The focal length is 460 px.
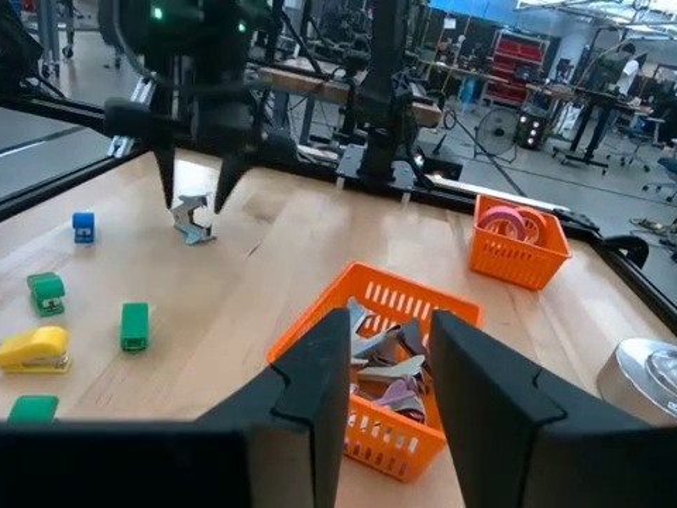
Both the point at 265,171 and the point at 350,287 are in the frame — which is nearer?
the point at 350,287

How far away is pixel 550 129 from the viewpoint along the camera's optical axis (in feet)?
12.887

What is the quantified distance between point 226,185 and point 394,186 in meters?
0.308

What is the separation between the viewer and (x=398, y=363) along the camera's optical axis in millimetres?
337

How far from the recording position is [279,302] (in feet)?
1.329

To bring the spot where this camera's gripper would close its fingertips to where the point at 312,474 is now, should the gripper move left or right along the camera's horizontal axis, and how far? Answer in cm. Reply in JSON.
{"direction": "left", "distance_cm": 1.7}

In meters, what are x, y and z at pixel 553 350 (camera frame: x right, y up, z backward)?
(0.203, -0.091, -0.423)

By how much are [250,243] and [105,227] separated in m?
0.144

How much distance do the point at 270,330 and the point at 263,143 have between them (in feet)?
0.608

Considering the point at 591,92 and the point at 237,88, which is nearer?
the point at 237,88

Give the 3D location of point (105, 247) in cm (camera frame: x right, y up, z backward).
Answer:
(-21.8, 0.6, -43.0)

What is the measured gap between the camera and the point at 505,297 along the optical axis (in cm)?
50.4

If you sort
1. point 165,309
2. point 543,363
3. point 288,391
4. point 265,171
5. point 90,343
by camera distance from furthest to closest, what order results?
point 265,171, point 543,363, point 165,309, point 90,343, point 288,391

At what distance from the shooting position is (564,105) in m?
3.904

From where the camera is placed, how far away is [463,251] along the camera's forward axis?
59.5 cm

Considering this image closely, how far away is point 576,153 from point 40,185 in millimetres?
4462

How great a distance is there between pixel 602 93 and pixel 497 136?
96.1 cm

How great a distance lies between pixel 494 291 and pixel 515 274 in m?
0.039

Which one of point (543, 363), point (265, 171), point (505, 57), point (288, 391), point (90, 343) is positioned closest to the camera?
point (288, 391)

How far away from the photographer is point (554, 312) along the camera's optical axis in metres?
0.493

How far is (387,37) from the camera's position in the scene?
0.621 meters

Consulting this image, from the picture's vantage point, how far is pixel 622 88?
373.3 centimetres

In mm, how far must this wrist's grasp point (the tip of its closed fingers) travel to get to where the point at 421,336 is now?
250

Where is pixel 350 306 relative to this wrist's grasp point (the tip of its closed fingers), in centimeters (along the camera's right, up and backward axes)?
(-0.4, -2.4, -26.0)

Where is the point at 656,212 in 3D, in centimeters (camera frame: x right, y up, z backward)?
(252.1, 33.0, -351.1)

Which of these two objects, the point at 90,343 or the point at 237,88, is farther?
the point at 237,88

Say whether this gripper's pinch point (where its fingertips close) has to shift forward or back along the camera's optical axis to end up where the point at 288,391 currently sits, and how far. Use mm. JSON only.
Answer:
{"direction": "back", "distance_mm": 44}
